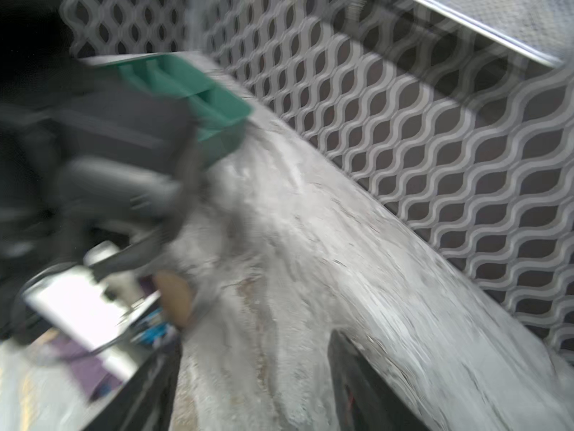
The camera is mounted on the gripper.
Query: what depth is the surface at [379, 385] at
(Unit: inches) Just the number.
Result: 2.8
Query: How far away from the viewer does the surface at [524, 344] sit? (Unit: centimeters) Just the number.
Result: 48.3
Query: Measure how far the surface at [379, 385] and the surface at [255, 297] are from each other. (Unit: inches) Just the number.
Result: 11.0
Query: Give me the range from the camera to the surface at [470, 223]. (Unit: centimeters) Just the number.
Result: 52.9
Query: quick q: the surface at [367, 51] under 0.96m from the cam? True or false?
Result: True
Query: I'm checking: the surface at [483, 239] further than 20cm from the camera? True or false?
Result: True
